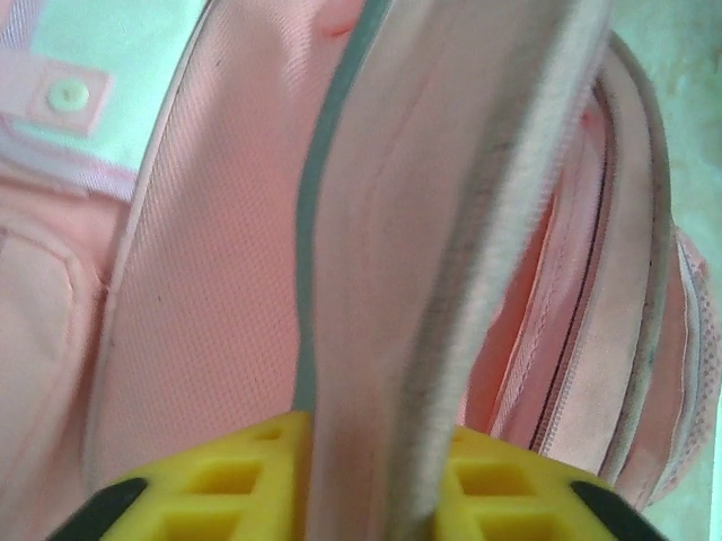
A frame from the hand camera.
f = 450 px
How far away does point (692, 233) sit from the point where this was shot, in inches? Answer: 11 in
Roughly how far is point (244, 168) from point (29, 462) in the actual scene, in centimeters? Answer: 12 cm
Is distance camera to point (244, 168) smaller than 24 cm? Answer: Yes
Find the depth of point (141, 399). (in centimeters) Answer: 15 cm
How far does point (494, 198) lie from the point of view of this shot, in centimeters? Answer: 6 cm
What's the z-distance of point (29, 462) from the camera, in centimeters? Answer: 14 cm
